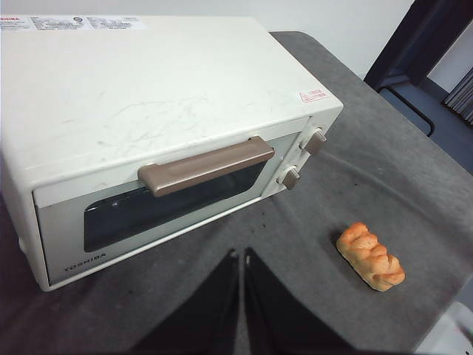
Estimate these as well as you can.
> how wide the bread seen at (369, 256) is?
About 58 mm across.
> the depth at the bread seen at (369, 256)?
501 mm from the camera.
